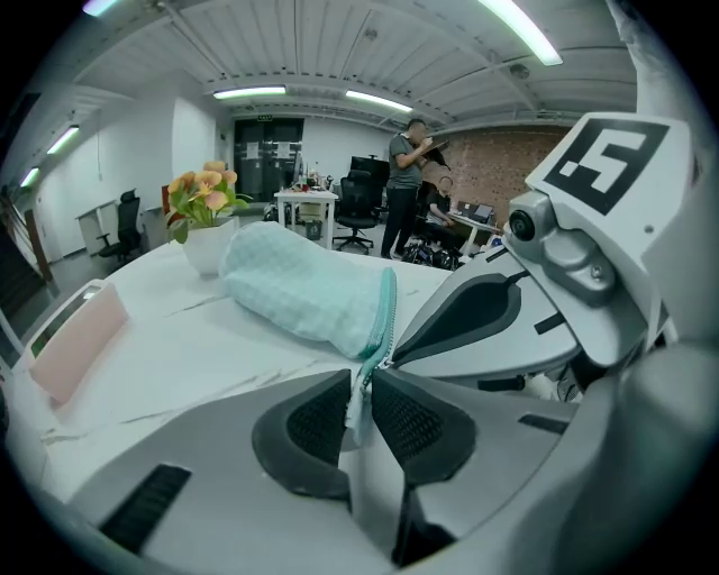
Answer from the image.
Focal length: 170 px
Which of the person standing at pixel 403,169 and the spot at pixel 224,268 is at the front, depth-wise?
spot at pixel 224,268
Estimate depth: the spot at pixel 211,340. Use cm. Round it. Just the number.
12
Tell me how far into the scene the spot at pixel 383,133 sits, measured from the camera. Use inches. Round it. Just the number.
134
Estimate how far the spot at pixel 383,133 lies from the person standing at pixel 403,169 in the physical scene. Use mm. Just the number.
3296
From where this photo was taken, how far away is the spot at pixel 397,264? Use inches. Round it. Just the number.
11
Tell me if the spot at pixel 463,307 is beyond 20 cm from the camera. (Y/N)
N.
